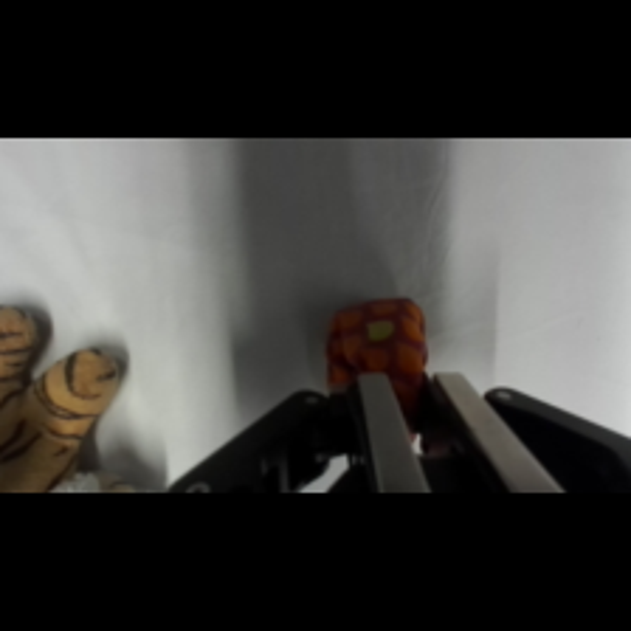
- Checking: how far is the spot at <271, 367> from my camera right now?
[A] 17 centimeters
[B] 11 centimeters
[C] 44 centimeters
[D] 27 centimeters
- A
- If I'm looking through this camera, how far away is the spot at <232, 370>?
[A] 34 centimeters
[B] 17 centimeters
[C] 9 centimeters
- B
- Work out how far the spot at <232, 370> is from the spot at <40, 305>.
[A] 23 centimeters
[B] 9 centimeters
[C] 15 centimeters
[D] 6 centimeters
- B
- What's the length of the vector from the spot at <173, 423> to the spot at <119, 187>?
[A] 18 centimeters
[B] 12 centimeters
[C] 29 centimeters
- B
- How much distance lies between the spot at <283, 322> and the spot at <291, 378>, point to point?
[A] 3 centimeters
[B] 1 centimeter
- A
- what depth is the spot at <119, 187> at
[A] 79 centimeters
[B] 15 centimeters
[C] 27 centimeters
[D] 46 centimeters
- B
